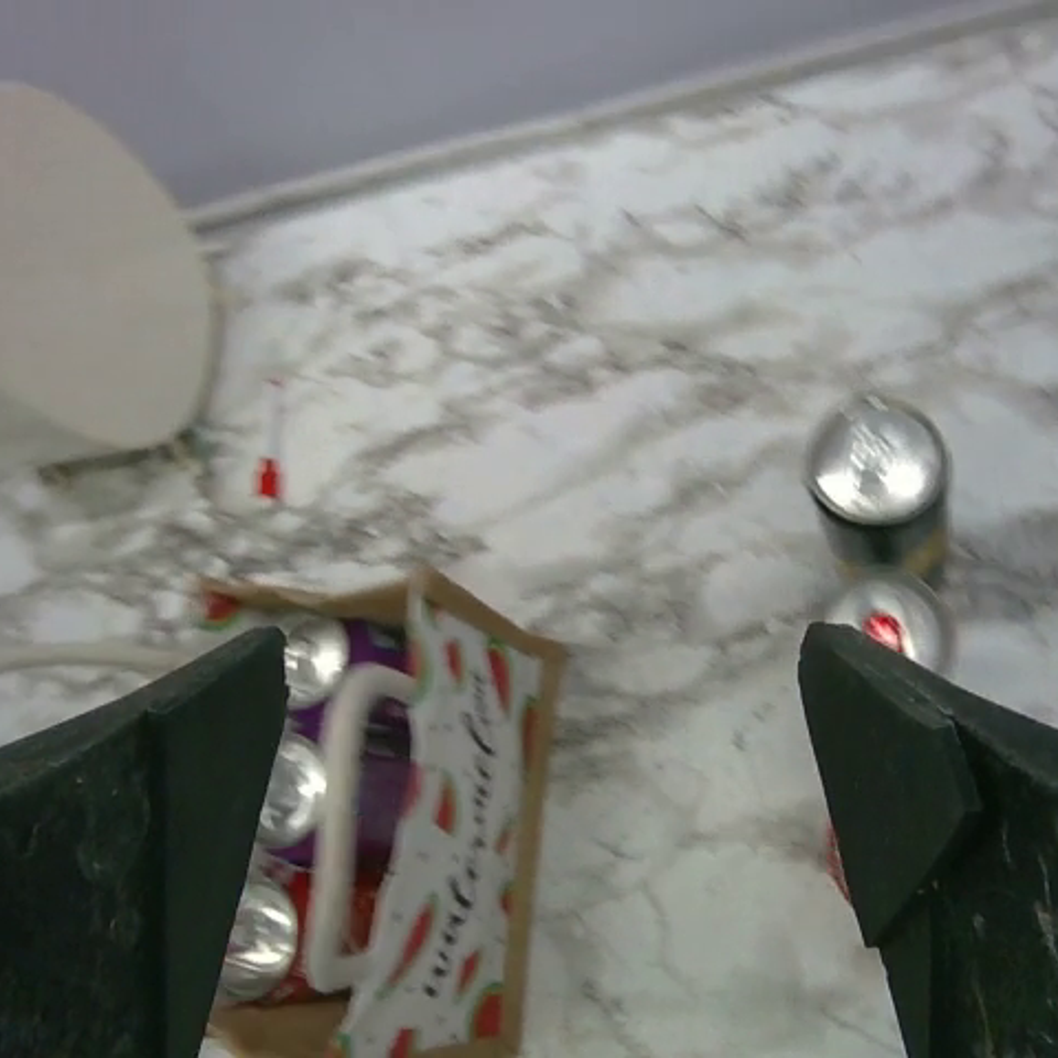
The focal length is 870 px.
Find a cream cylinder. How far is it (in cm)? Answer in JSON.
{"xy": [7, 287], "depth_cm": 52.3}
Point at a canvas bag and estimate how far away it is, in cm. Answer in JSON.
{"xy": [461, 871], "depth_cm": 38.9}
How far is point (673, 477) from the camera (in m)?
0.535
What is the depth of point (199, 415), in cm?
69.2
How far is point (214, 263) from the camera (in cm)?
75.2
